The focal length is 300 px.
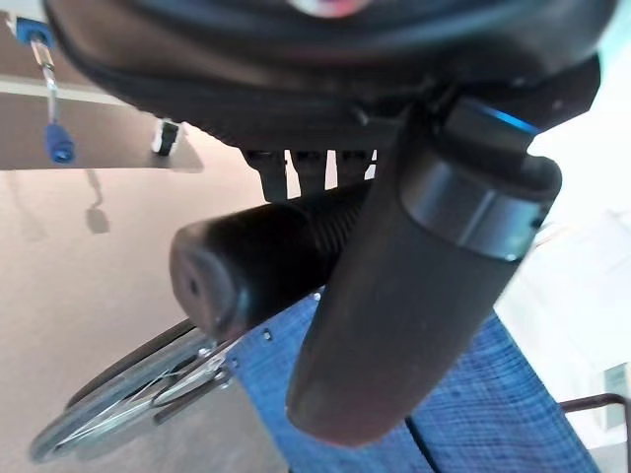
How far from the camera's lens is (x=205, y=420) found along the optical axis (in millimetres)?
520

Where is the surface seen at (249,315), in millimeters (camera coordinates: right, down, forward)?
(-21, 17, 77)

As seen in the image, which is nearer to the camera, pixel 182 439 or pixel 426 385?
pixel 426 385

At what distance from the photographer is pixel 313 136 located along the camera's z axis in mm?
69

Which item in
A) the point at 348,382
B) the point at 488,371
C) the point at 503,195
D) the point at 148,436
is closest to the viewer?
the point at 503,195

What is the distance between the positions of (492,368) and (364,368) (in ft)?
0.56

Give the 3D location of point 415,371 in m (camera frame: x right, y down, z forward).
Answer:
(0.018, 0.026, 0.063)

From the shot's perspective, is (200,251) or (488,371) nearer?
(200,251)

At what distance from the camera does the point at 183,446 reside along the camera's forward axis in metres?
0.48

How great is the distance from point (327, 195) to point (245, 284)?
0.139 ft

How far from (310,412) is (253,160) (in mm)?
82

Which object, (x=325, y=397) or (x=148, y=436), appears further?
(x=148, y=436)

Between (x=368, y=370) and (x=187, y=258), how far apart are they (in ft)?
0.17

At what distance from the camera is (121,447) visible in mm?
437

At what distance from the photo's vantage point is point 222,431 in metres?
0.53

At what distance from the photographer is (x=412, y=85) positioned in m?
0.05

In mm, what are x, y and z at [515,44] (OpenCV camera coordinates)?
(27, -29, 43)

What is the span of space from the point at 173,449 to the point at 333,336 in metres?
0.56

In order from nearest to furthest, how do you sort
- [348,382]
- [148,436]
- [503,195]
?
[503,195], [348,382], [148,436]

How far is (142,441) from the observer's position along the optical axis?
454 mm

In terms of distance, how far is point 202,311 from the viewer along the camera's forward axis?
0.08 metres

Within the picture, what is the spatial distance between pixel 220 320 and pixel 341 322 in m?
0.03

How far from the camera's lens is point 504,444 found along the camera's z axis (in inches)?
8.20
